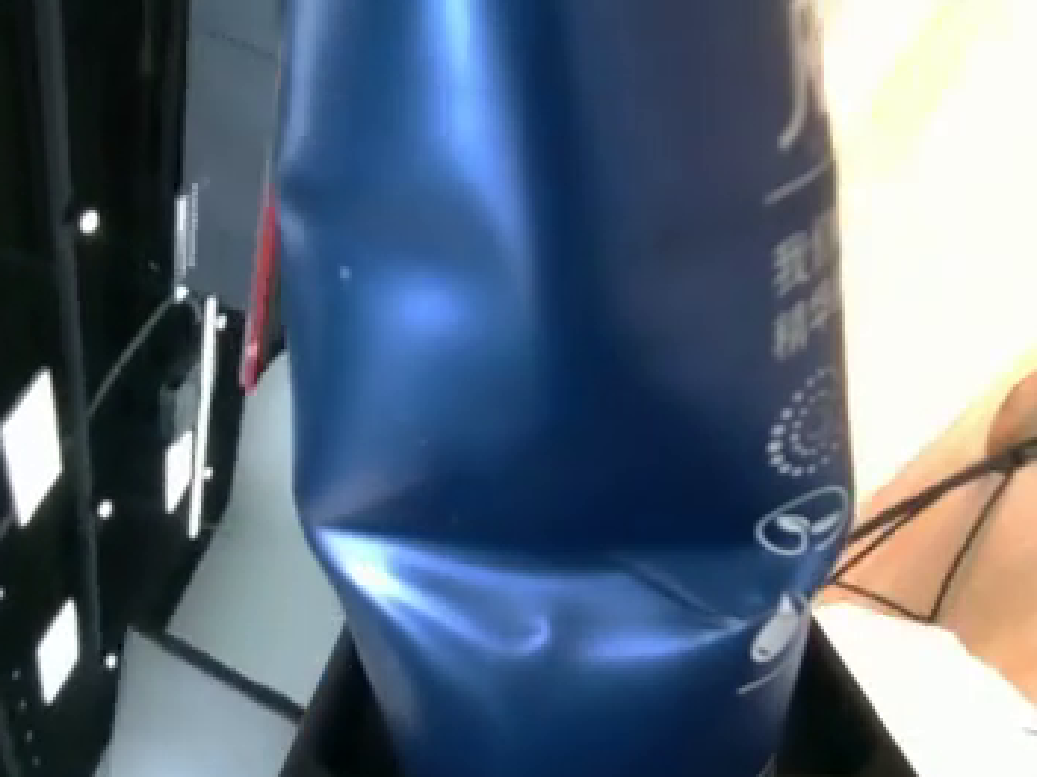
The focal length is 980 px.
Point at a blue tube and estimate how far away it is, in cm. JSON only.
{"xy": [553, 409], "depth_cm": 5.2}
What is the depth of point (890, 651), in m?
0.33
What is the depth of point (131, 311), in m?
4.25
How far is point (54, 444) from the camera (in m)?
4.05
